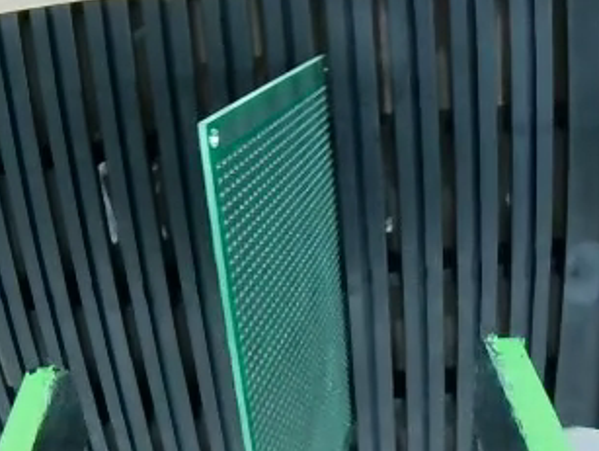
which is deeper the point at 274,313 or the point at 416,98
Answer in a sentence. It would be the point at 416,98.
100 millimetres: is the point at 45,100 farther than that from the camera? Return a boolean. true
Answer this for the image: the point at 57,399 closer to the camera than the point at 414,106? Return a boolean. true
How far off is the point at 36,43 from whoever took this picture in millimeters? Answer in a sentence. It's about 179 millimetres away.
